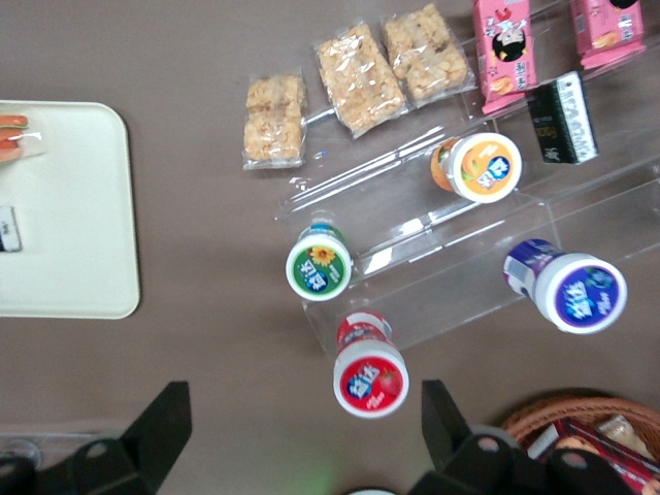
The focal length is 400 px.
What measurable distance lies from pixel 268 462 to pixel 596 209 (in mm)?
554

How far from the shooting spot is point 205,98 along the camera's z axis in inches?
18.31

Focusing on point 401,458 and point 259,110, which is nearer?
point 259,110

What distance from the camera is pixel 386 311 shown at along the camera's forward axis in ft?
1.708

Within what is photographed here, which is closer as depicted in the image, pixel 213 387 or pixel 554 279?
pixel 554 279

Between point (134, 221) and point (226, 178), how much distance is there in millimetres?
129

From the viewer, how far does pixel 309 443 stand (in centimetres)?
55.9

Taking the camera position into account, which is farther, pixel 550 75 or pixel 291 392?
pixel 291 392

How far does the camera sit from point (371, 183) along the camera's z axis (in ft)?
1.586

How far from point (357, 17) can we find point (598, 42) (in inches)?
9.79

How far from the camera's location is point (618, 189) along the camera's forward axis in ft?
1.569

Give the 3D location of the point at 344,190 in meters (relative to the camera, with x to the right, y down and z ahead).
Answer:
(0.013, -0.071, 0.486)

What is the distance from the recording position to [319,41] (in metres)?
0.451

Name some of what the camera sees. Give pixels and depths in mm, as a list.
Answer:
- cream tray (62,206): 490 mm
- green gum (321,268): 331 mm
- red-lidded bottle (371,376): 284 mm

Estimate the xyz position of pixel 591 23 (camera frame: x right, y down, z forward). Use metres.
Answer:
(0.251, -0.220, 0.385)

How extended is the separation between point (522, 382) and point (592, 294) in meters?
0.317

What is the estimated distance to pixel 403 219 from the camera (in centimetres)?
49.2

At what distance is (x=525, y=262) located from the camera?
318 millimetres
